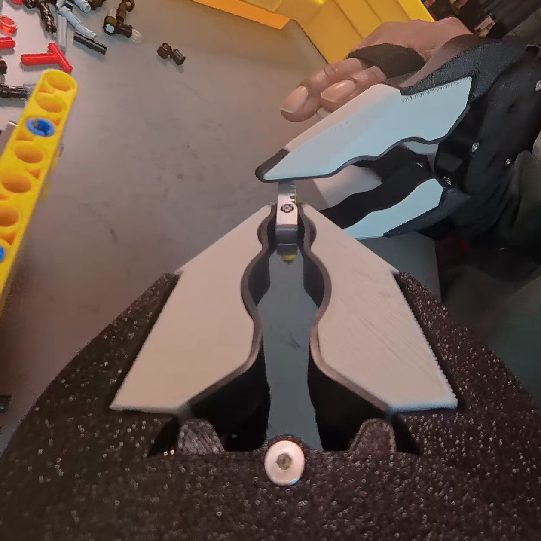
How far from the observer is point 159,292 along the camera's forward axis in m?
0.093

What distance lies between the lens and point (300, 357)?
0.195 metres

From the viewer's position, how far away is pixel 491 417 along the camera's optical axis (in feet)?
0.204

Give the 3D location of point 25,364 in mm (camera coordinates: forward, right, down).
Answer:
(123, -80, 30)

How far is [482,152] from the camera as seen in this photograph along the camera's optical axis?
0.170 metres

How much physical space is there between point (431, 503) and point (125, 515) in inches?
1.64

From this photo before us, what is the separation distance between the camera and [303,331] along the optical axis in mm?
205

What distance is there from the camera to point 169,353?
7.7cm

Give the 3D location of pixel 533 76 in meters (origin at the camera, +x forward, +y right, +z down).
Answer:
(0.151, 0.127, -0.094)

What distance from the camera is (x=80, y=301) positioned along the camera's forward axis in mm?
141

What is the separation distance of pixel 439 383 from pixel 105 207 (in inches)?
5.98

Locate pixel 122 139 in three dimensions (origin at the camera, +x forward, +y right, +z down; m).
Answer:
(0.182, -0.076, -0.069)

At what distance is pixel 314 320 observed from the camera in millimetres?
213

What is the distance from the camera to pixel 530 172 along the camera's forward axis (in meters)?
0.333
